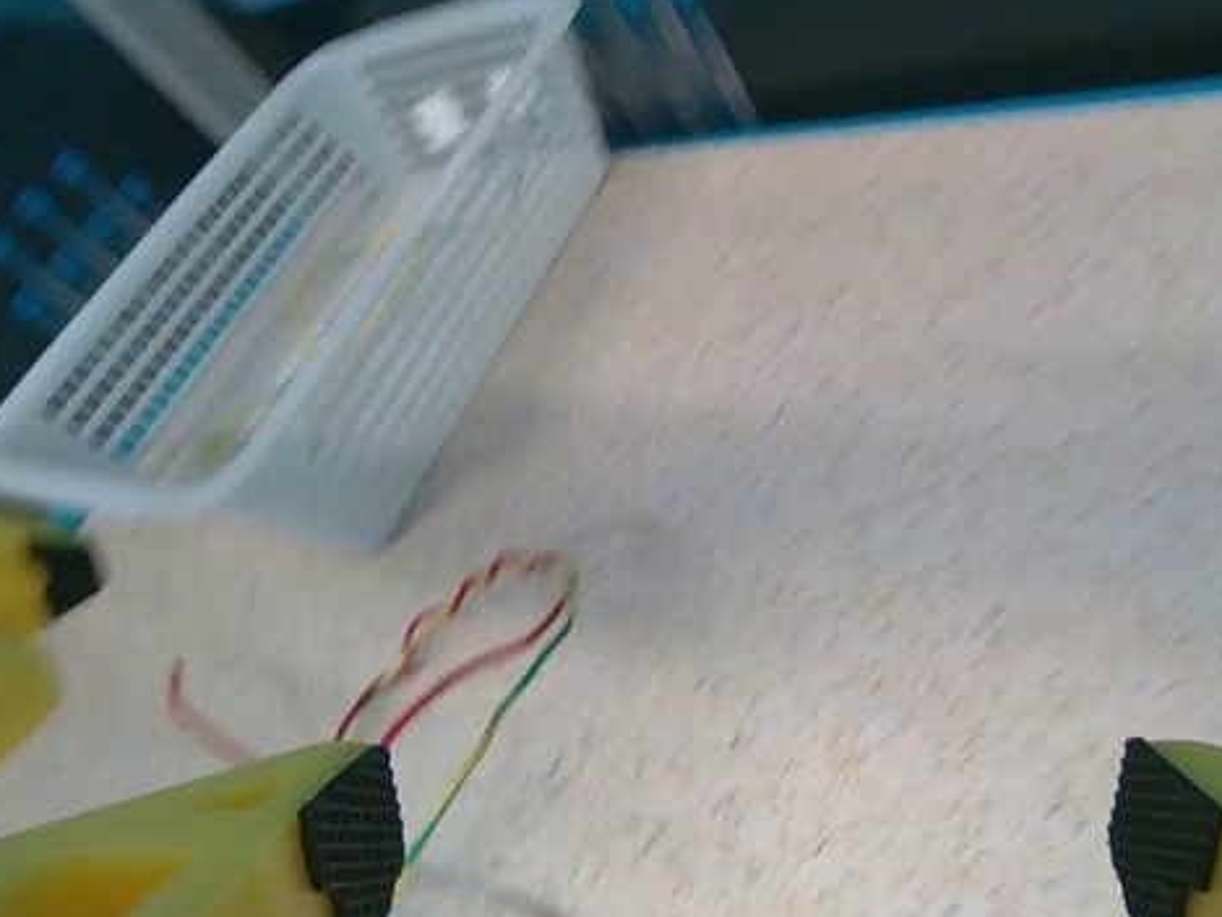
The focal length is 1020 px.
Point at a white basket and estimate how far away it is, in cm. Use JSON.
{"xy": [274, 366], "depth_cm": 64.2}
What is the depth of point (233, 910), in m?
0.067
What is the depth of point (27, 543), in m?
0.251
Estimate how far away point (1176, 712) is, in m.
0.292
